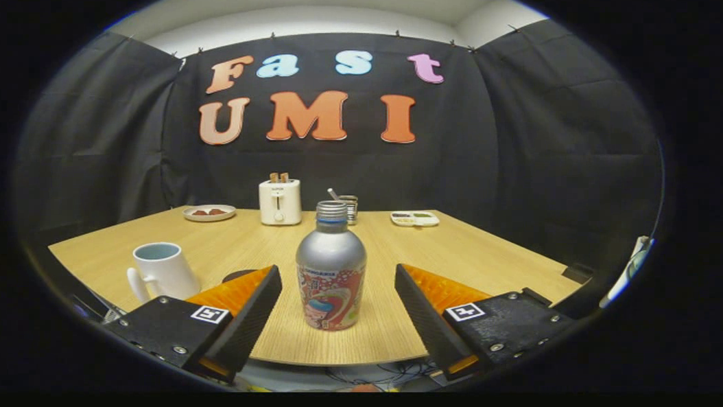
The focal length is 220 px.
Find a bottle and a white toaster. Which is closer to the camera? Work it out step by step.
Bottle: pixel (330, 272), depth ≈ 19.3 cm
White toaster: pixel (280, 202), depth ≈ 73.8 cm
Depths: 19.3 < 73.8
Closer to the camera: bottle
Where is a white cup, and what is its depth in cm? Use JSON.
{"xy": [162, 270], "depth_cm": 20.0}
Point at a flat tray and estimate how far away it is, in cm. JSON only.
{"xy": [414, 217], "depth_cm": 74.7}
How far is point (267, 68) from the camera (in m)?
0.915
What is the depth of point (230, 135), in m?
0.965
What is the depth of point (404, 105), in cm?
89.2
